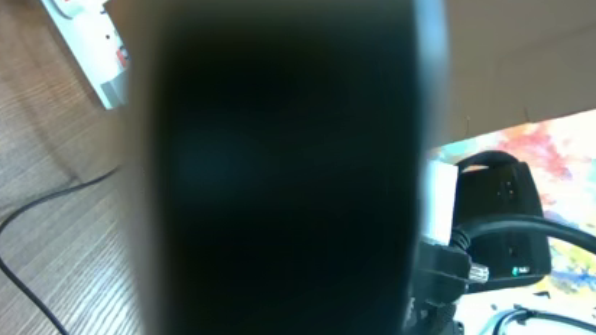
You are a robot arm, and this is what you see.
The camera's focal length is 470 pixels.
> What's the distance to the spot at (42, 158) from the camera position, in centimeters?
41.6 cm
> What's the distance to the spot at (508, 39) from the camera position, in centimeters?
79.8 cm
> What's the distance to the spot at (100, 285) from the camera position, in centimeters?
44.3 cm
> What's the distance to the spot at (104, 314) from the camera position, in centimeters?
43.9 cm
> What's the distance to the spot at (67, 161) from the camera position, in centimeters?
44.1 cm
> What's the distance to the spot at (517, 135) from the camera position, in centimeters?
245.8 cm
